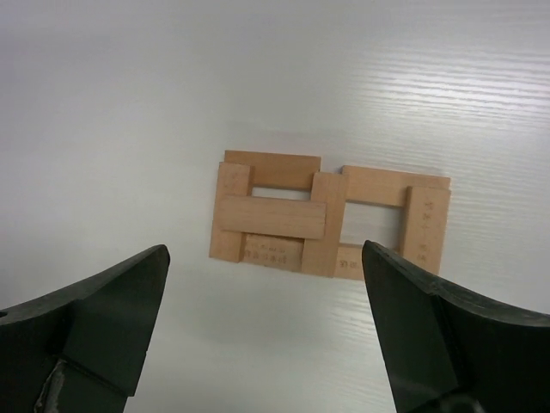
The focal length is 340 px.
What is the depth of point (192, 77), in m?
0.282
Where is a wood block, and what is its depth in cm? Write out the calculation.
Location: (281, 171)
Edges: (270, 187), (273, 153)
Span in pixels = √((273 − 270)² + (187 − 153)²) = 34 px
True span ≈ 2.6 cm
Distance from the camera = focal length × true span ÷ span in pixels = 340 × 2.6 ÷ 34 = 26.0 cm
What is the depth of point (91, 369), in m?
0.089
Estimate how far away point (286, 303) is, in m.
0.284
